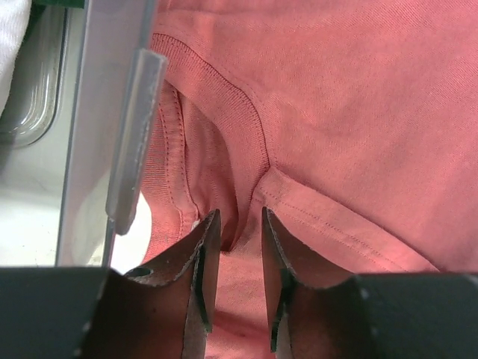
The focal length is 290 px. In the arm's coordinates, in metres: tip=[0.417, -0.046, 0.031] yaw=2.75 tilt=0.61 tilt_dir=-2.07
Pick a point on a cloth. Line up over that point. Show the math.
Cloth: at (324, 112)
Going straight down, the gripper lands at: (238, 207)
Offset right in the picture ≈ 0.045 m
Offset up in the picture ≈ 0.051 m
Picture right, in the arm's axes = (cos(yaw), sin(yaw)) = (cos(2.75), sin(2.75)) = (-0.924, 0.382)
Picture up, in the arm's axes = (-sin(yaw), cos(yaw)) = (-0.382, -0.924)
Move = offset right × picture right + offset up × picture up = 0.045 × (-0.924, 0.382) + 0.051 × (-0.382, -0.924) = (-0.061, -0.030) m
New position = tip + move = (0.417, -0.046) + (-0.061, -0.030) = (0.356, -0.076) m
Distance to move = √((-0.061)² + (-0.030)²) = 0.068 m
Lined up before the move (within 0.02 m)? 0.068 ≥ 0.02, so no
